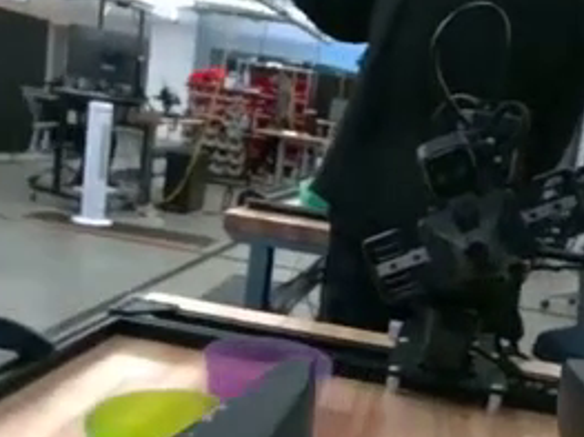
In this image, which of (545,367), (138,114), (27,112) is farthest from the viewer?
(27,112)

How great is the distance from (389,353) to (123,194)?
529.1cm

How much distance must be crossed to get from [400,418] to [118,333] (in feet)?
1.078

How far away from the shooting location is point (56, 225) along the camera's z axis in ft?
17.447

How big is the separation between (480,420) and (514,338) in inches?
4.53

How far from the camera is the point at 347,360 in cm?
77.1

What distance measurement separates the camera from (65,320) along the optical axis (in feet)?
11.171

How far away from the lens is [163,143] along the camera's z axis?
592.6 centimetres

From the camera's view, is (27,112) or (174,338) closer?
(174,338)

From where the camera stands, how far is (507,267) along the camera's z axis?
0.587m

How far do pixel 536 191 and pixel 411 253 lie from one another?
15.6 centimetres

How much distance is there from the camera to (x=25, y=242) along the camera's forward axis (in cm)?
472.4

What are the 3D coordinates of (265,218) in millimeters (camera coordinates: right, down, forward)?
(-59, 4, 1833)

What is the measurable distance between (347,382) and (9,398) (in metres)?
0.314

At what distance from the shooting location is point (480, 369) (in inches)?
28.68

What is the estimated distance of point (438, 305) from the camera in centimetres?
73.4

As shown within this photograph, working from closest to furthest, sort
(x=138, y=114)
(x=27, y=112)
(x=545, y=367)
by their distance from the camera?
(x=545, y=367) < (x=138, y=114) < (x=27, y=112)

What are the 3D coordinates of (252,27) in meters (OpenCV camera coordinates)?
(-0.281, -1.466, 5.775)

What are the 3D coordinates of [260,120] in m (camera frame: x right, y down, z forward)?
(-0.216, -0.752, 5.785)

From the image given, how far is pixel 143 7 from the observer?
5711 mm

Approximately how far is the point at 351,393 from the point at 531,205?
0.879 feet

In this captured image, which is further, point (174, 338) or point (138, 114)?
point (138, 114)
